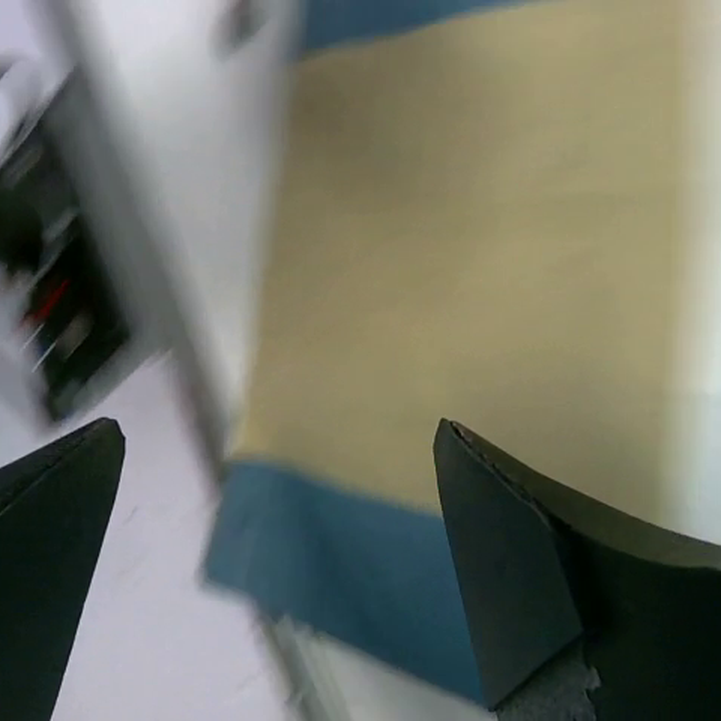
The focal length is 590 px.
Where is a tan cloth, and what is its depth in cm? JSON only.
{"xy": [476, 248], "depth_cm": 22.7}
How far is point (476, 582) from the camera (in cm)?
11.7
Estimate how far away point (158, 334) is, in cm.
32.9
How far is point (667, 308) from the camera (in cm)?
18.8
